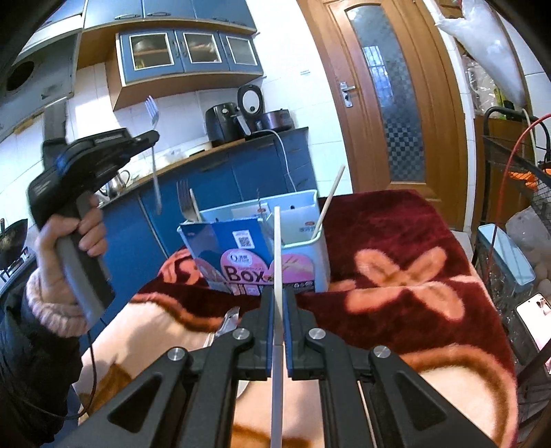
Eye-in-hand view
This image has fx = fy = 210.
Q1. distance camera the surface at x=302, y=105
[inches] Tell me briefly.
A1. In this image, the depth of the surface at x=302, y=105 is roughly 51.9 inches.

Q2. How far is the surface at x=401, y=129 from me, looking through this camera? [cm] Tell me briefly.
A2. Measured from the camera, the surface at x=401, y=129 is 102.0 centimetres away.

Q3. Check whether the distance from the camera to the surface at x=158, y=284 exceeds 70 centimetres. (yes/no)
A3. No

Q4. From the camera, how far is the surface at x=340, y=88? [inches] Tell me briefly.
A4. The depth of the surface at x=340, y=88 is 42.4 inches.

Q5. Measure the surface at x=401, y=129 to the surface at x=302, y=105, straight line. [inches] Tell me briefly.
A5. Going straight from the surface at x=401, y=129 to the surface at x=302, y=105 covers 28.6 inches.

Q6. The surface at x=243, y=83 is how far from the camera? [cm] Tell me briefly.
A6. The surface at x=243, y=83 appears at a camera distance of 138.2 centimetres.

